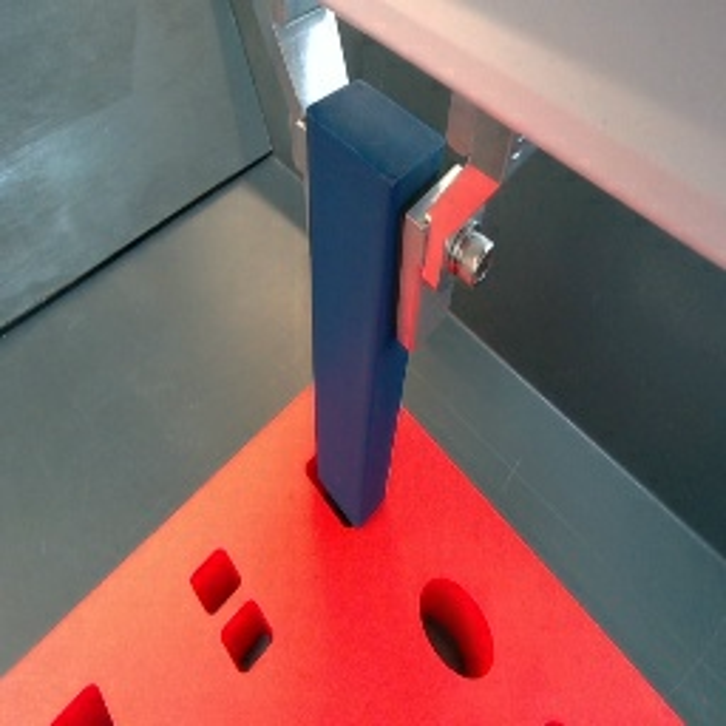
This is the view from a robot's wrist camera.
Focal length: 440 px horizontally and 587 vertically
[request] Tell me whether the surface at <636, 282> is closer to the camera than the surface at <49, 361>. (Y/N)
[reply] Y
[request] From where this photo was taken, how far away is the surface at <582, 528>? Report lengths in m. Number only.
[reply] 0.276
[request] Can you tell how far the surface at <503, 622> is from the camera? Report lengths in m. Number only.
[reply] 0.202
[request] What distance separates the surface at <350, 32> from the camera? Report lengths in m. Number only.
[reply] 0.340
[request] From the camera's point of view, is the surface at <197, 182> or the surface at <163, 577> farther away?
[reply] surface at <197, 182>
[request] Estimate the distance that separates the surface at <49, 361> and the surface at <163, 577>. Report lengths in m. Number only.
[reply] 0.189
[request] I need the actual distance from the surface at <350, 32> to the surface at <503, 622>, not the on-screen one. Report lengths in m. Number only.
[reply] 0.321
